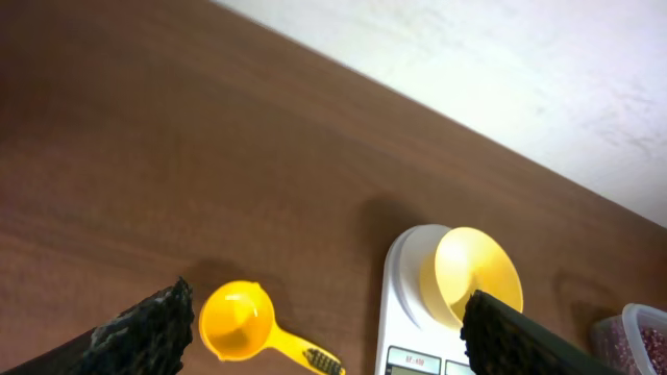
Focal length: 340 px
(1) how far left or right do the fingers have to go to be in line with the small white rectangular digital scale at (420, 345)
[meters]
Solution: 0.094 right
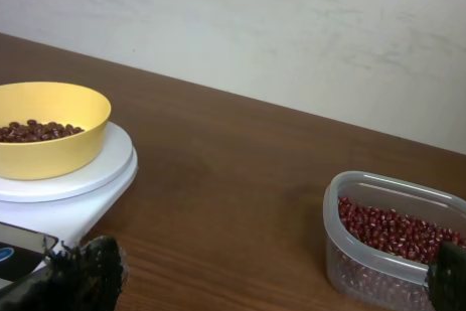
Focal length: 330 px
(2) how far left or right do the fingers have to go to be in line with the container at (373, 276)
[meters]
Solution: 0.075 right
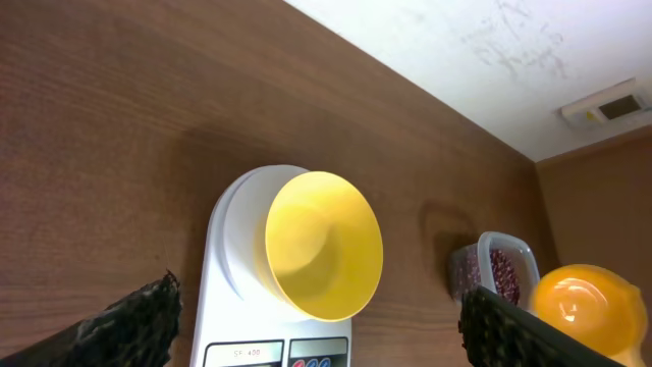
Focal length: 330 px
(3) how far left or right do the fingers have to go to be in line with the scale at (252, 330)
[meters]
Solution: 0.060 left
